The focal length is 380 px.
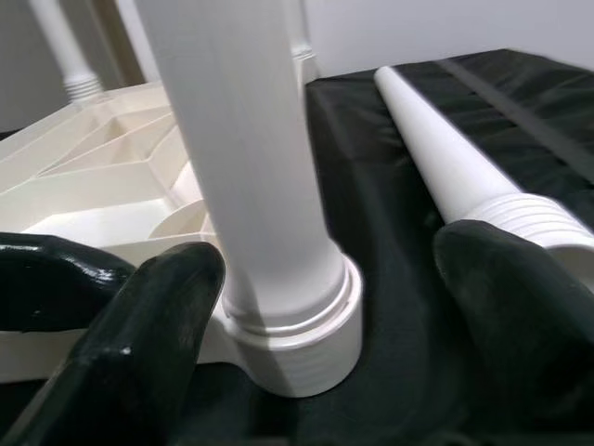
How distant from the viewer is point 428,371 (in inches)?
5.04

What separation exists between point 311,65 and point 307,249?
0.460 m

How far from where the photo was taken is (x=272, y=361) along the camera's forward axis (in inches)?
4.71

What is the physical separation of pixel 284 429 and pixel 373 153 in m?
0.235

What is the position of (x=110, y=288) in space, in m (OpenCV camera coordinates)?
(-0.052, 0.020, 0.103)

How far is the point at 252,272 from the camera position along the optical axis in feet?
0.366

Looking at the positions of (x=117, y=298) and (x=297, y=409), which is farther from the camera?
(x=297, y=409)

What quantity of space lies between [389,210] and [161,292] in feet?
0.583

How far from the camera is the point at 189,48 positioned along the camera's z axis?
0.081 meters

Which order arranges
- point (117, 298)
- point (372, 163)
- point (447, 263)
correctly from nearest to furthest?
point (117, 298), point (447, 263), point (372, 163)

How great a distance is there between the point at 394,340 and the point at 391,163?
175mm

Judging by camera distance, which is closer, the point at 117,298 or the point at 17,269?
the point at 117,298

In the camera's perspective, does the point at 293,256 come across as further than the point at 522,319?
Yes

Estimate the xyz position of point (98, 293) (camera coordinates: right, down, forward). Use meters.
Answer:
(-0.056, 0.021, 0.104)

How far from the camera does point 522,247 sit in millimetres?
74

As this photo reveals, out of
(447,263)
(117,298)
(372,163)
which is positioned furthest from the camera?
(372,163)

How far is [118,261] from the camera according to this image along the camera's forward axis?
0.107 metres

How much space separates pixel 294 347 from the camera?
11.6 cm

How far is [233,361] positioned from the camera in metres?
0.138

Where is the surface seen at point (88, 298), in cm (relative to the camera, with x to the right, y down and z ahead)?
(-6.0, 2.3, 10.5)

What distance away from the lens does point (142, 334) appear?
0.199 ft

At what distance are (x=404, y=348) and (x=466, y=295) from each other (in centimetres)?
5.8

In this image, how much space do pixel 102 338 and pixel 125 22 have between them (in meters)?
0.594
